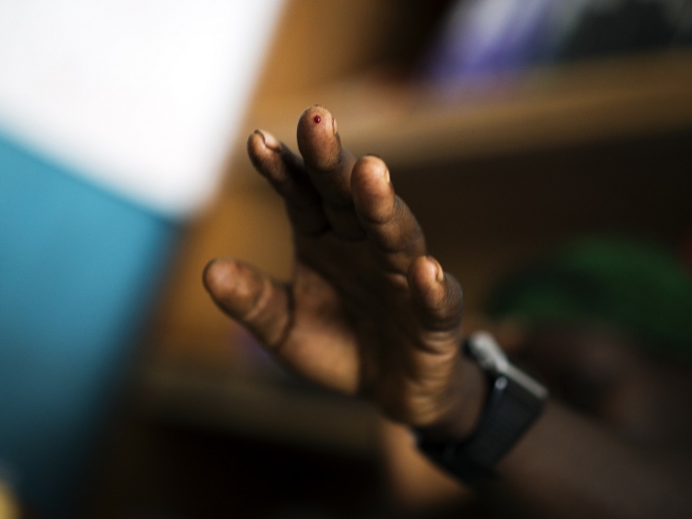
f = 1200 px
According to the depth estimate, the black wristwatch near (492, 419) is 57.7 centimeters from the camera.
